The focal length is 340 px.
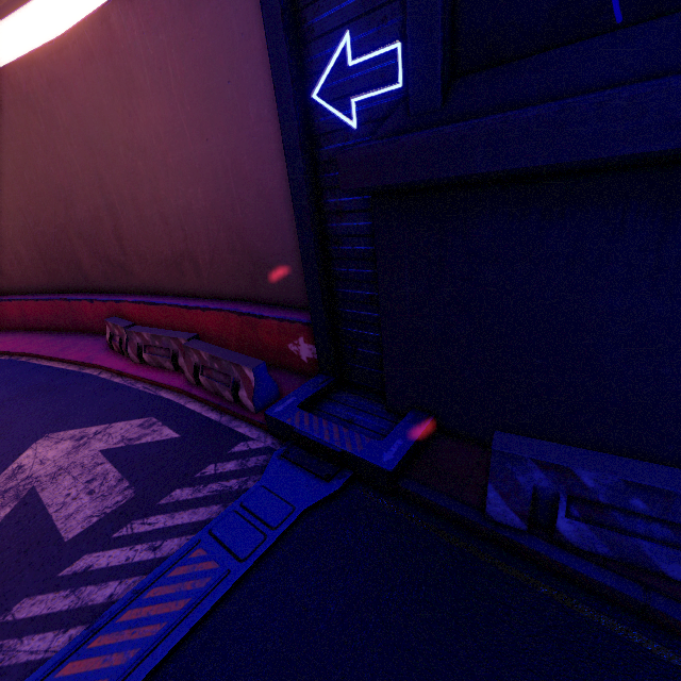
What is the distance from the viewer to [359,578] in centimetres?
355

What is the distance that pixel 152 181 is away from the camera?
334 inches

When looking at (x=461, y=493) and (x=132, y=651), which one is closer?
(x=132, y=651)

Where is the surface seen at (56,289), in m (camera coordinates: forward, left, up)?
(12.48, 10.39, 1.85)

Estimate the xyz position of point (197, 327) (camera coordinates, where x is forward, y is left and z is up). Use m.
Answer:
(9.06, 3.81, 0.35)

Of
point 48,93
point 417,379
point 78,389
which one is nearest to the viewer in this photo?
point 417,379

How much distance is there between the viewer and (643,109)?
2482 millimetres

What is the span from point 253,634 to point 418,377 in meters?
3.51

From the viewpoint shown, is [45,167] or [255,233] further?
[45,167]

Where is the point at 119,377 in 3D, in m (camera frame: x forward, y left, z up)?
(8.69, 5.63, -0.94)

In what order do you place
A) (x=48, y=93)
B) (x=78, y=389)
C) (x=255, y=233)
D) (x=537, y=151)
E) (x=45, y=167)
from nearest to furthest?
(x=537, y=151) → (x=255, y=233) → (x=78, y=389) → (x=48, y=93) → (x=45, y=167)

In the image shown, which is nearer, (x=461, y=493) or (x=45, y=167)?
(x=461, y=493)

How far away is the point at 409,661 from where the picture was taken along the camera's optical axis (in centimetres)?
289

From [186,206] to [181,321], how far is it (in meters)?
3.00

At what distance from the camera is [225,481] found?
502 centimetres

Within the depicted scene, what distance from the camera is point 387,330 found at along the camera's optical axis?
5.09 metres

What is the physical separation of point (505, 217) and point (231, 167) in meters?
5.76

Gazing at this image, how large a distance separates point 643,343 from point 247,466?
5128 millimetres

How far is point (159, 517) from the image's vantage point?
456 centimetres

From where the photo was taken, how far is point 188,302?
359 inches

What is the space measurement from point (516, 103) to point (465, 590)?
4670 mm

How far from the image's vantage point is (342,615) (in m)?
3.26

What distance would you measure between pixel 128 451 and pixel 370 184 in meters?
5.84
